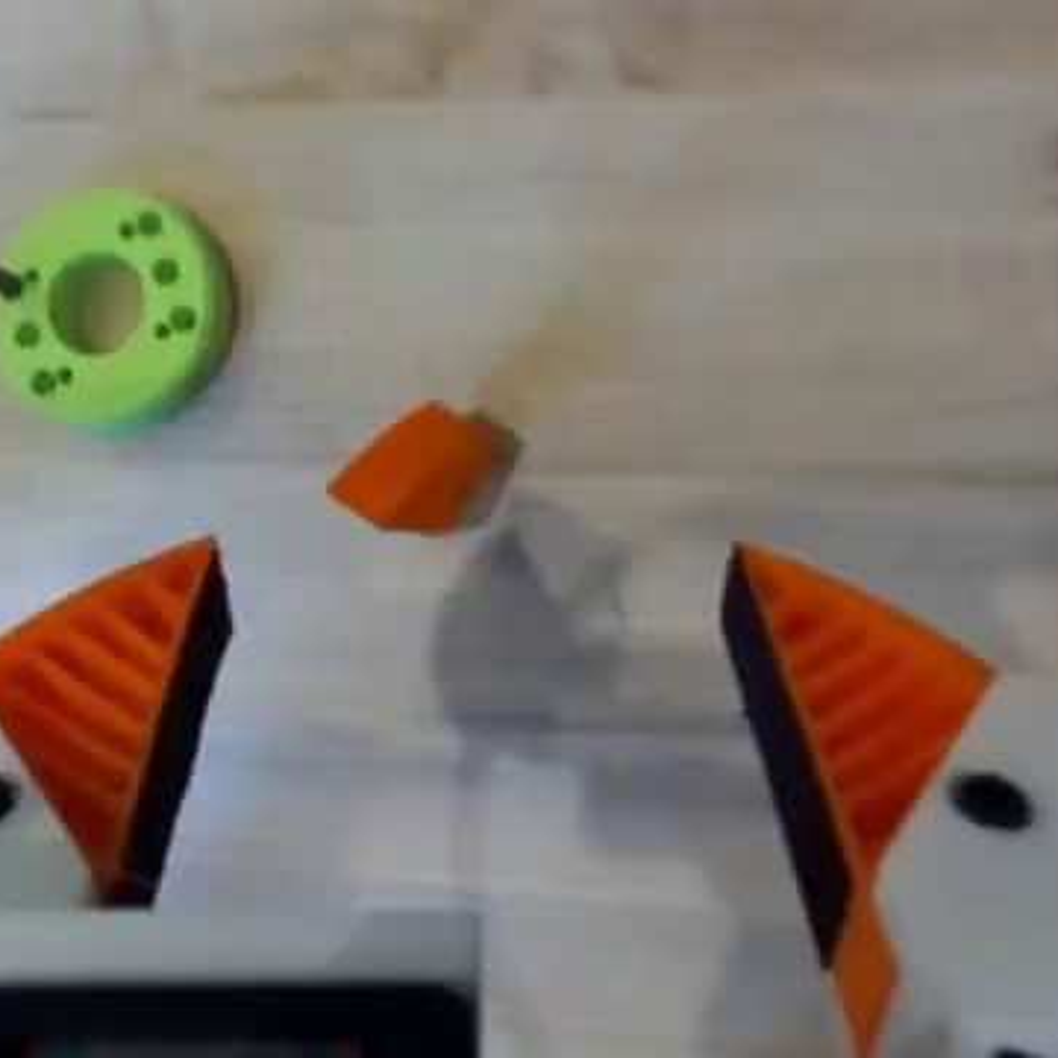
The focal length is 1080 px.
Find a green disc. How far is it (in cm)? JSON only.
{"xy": [101, 230], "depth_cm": 38.8}
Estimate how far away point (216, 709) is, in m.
0.39
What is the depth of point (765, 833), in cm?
35.5
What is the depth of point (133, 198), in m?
0.39
